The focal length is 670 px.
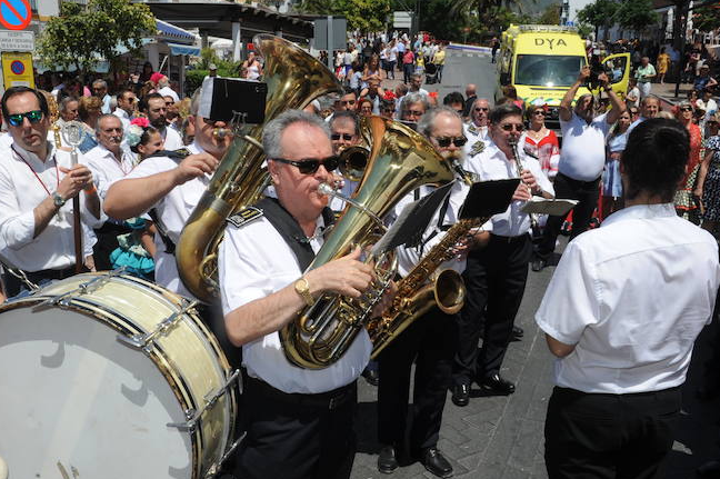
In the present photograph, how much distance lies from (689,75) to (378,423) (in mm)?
27408

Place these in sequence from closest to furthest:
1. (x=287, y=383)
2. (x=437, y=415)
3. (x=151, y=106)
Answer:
1. (x=287, y=383)
2. (x=437, y=415)
3. (x=151, y=106)

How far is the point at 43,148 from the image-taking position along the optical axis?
13.6ft

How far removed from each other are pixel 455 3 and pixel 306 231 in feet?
248

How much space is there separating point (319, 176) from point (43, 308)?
1.09m

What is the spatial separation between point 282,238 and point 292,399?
61 centimetres

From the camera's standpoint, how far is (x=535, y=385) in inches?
220

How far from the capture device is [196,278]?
10.2ft

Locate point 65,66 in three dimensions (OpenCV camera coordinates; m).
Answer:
(-7.96, -4.68, 17.78)

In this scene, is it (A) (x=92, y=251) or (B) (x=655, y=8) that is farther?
(B) (x=655, y=8)

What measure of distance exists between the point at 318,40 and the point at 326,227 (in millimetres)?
8824

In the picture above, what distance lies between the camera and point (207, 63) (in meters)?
24.5

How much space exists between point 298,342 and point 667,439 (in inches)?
60.5

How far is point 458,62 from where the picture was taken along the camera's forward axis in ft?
108

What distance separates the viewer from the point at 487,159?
17.5 feet

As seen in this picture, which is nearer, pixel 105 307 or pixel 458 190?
pixel 105 307

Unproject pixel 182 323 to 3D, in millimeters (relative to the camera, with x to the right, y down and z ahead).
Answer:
(-596, 284, 2222)

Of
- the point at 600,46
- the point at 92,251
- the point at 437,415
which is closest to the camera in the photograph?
the point at 437,415

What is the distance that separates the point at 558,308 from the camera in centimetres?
262

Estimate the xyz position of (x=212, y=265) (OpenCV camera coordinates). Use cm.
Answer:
(-69, 12, 312)

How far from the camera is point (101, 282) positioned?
2229mm

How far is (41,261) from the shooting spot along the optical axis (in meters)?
4.05

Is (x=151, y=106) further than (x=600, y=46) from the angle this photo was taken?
No
